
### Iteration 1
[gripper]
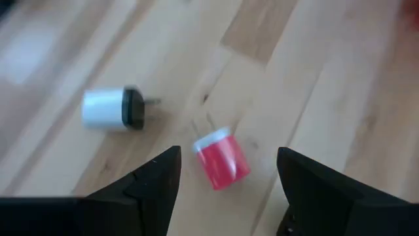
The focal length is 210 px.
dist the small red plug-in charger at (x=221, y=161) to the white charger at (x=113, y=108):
3.2 inches
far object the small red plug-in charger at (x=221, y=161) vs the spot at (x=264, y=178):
The spot at (x=264, y=178)

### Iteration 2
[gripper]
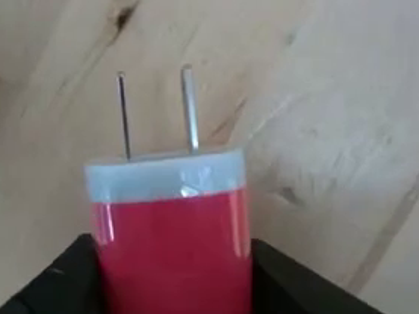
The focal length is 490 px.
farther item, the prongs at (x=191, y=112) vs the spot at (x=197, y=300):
The prongs at (x=191, y=112)
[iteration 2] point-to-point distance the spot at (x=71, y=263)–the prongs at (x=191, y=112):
1.7 inches
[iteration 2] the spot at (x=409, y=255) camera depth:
4.7 inches
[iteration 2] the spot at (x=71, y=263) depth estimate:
3.4 inches
